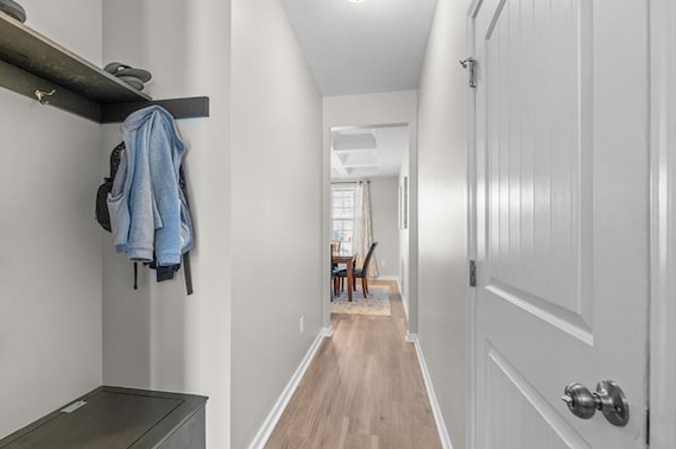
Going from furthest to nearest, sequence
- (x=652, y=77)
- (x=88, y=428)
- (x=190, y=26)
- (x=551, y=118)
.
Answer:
(x=190, y=26) → (x=88, y=428) → (x=551, y=118) → (x=652, y=77)

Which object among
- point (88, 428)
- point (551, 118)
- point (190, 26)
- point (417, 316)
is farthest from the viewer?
point (417, 316)

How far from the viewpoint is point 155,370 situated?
145 centimetres

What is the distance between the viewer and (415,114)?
3.49 m

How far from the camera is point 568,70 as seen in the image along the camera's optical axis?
2.25 ft

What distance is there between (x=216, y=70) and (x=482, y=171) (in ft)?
3.93

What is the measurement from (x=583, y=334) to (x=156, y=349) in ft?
5.23

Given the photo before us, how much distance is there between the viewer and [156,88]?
58.9 inches

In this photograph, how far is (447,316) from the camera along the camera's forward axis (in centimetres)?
178

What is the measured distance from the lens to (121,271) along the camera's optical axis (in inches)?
59.4

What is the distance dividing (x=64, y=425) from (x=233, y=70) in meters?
1.61

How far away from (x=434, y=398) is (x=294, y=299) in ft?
3.85

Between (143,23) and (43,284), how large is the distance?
4.12ft

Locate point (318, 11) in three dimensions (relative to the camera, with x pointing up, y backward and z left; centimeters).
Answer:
(148, -230, 14)

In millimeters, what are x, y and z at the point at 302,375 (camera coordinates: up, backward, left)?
(-1215, -2548, 290)

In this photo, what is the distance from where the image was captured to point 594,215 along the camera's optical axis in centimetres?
61

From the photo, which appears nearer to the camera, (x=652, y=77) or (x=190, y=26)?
(x=652, y=77)

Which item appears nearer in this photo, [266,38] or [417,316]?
[266,38]

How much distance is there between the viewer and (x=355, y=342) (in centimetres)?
336

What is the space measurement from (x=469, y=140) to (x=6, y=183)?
5.81 feet

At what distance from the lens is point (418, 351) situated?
3024mm

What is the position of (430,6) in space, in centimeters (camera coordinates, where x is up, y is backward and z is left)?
(147, -226, -62)

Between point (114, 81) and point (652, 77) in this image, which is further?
point (114, 81)
